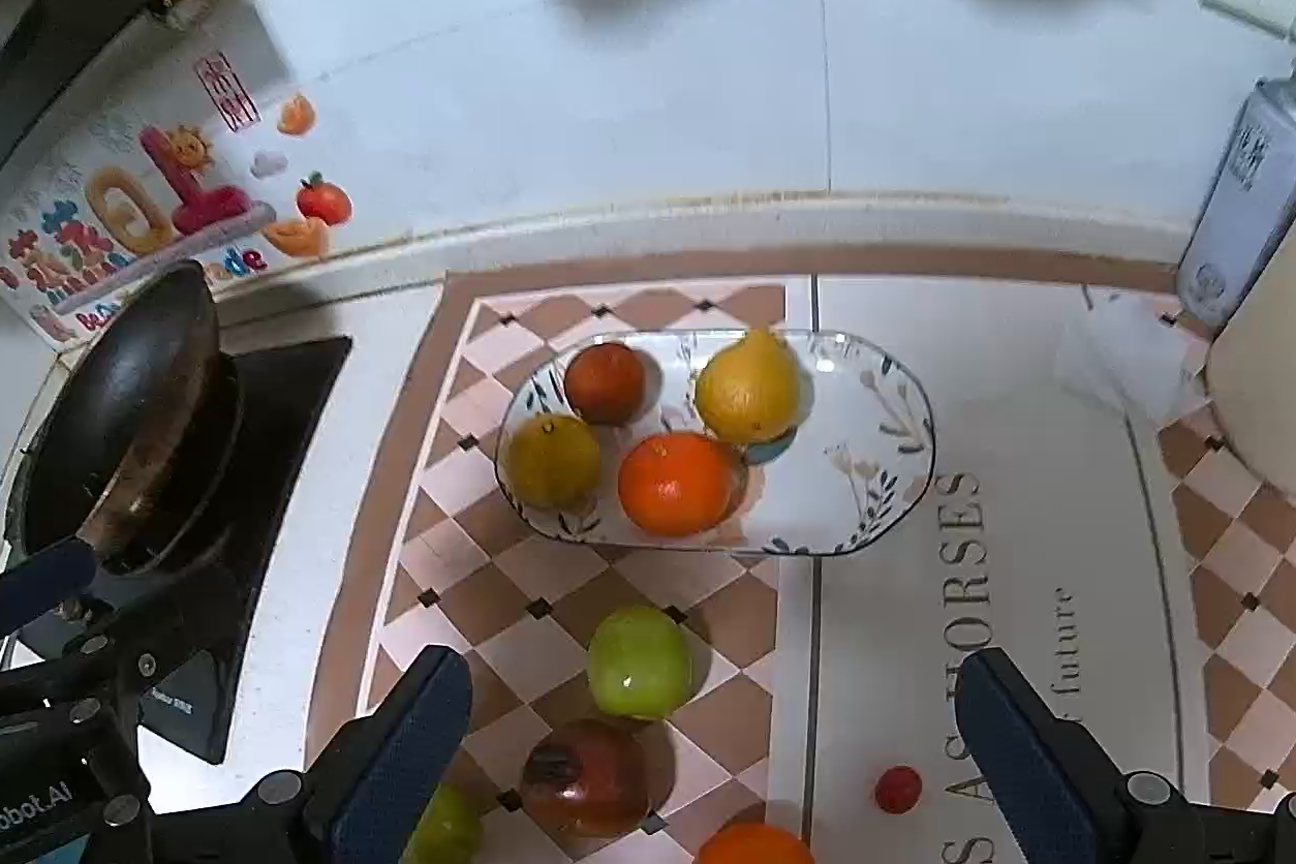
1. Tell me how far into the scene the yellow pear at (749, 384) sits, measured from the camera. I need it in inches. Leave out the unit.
14.3
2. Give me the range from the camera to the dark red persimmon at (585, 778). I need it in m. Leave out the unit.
0.273
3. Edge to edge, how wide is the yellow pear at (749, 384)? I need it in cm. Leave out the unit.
6.8
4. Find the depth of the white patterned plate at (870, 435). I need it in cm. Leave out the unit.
40.0
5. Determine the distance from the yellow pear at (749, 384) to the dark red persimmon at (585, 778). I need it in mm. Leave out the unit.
229
